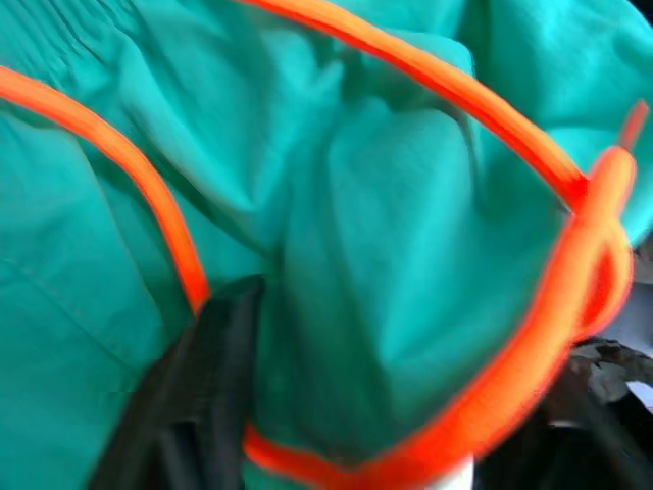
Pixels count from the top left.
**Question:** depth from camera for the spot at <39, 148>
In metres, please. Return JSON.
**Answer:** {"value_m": 0.090}

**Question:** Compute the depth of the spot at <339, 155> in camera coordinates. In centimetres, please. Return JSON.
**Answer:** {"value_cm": 8.7}

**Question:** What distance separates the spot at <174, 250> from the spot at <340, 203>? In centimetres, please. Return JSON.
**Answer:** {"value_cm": 4.2}

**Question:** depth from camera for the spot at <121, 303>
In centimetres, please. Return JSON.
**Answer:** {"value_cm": 9.5}

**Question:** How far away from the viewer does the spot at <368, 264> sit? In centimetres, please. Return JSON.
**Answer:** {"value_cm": 7.5}

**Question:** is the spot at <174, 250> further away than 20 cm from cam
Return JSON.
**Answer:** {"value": false}

